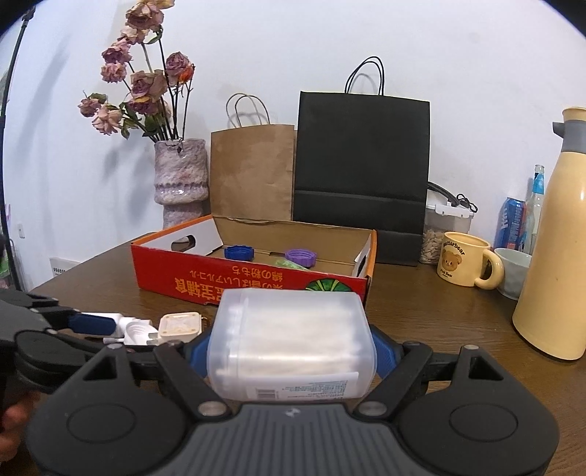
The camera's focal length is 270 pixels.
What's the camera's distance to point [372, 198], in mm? About 487 mm.
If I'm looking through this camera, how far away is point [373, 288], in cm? About 41 cm.
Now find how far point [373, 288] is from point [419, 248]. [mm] About 164 mm.
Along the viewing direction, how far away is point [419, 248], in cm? About 49 cm.
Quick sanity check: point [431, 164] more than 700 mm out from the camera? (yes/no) No.
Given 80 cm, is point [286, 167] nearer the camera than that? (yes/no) Yes.
